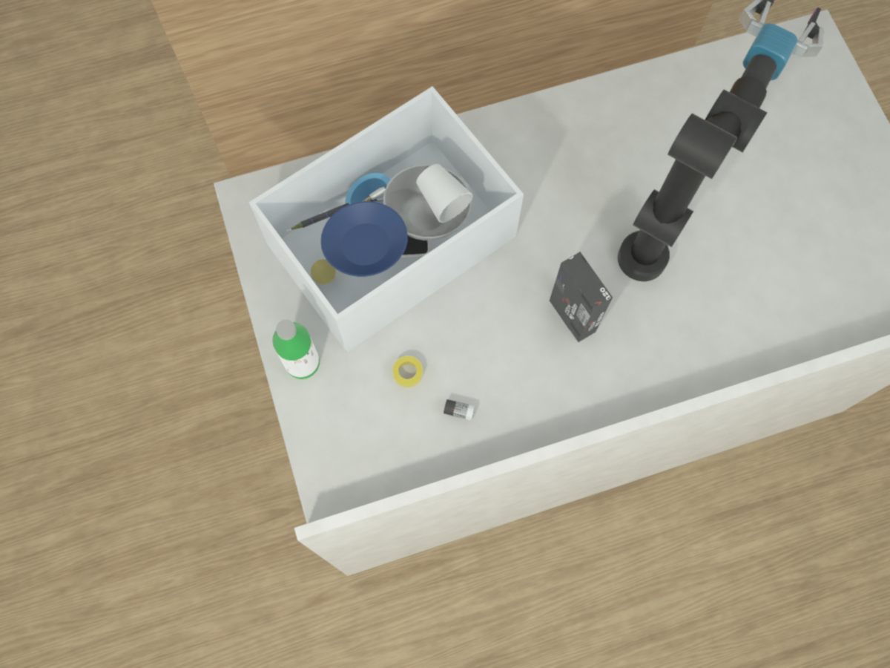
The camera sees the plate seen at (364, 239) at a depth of one hundred fifty-seven centimetres.
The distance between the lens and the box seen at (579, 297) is one hundred fifty-one centimetres.
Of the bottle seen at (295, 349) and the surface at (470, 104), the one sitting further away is the surface at (470, 104).
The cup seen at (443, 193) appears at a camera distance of one hundred fifty-five centimetres.
